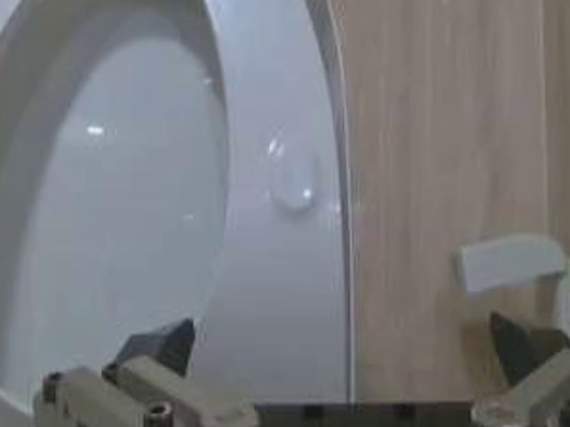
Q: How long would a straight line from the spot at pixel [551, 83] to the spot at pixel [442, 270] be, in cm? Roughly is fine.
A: roughly 24 cm
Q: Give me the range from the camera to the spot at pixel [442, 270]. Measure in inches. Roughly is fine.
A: roughly 30 in
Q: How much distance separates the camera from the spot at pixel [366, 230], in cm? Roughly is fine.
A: roughly 78 cm
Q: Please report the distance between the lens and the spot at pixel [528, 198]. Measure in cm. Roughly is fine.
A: roughly 77 cm
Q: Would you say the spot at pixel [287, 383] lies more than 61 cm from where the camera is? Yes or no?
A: no
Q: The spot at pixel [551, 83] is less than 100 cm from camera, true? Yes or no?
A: yes
